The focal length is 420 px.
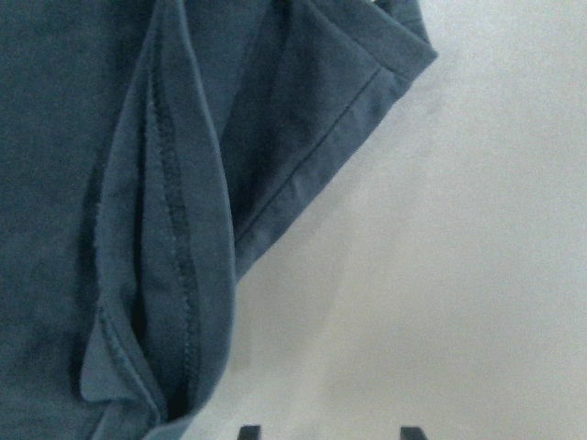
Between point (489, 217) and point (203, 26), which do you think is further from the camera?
point (489, 217)

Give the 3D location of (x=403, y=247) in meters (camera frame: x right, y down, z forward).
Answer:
(0.048, 0.013, 0.187)

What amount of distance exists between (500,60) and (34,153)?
0.637 feet

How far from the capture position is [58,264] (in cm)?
14.7

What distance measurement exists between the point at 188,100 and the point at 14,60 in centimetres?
5.7

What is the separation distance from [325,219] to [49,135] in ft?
0.346

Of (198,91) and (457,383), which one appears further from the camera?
(457,383)

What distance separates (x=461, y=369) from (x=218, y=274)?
0.129 m

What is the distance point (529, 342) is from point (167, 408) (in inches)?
6.73

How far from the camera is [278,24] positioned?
0.161 meters

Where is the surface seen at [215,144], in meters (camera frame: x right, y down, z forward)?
(-0.027, -0.025, 0.144)

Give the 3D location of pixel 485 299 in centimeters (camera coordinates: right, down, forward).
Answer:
(9.0, 3.8, 20.0)

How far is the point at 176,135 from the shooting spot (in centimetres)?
14.4

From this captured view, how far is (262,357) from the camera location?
0.176 metres

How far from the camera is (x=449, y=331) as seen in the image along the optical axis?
0.645 feet

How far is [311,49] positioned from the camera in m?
0.162

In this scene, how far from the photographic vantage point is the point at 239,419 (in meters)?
0.176

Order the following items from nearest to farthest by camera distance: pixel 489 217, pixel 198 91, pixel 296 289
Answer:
pixel 198 91, pixel 296 289, pixel 489 217

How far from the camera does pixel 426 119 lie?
0.185m

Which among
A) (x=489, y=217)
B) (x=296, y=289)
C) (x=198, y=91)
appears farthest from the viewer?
(x=489, y=217)

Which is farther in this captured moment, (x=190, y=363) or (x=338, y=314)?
(x=338, y=314)

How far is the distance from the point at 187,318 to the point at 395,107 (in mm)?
120

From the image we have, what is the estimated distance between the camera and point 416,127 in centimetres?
18.5
